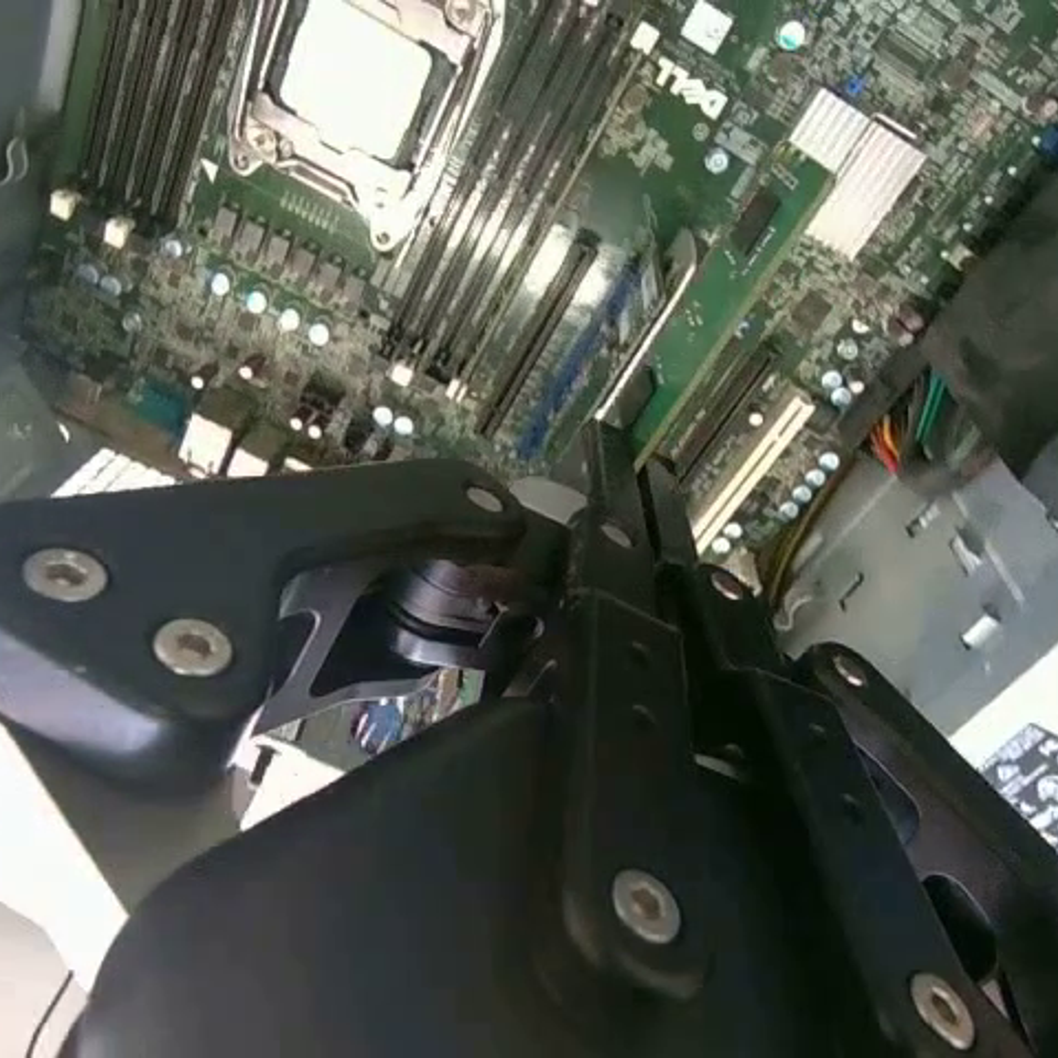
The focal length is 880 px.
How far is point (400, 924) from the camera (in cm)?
6.3
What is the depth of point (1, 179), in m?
0.30
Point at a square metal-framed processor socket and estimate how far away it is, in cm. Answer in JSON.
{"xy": [353, 100], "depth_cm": 29.4}
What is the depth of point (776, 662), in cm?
11.7
